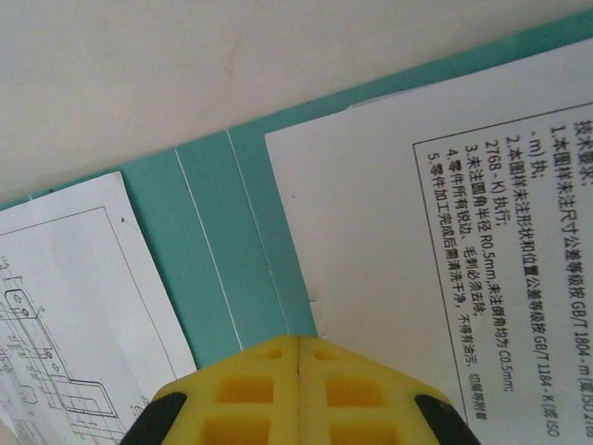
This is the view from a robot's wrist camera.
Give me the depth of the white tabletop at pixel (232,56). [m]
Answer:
Estimated at 0.082 m.
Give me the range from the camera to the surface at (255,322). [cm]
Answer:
The surface at (255,322) sits about 10.5 cm away.
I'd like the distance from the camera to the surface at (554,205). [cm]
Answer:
Depth: 6.3 cm.
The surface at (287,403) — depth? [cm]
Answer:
That's 6.0 cm.
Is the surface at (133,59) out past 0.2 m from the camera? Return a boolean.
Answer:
False
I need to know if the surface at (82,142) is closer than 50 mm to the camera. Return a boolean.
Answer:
False
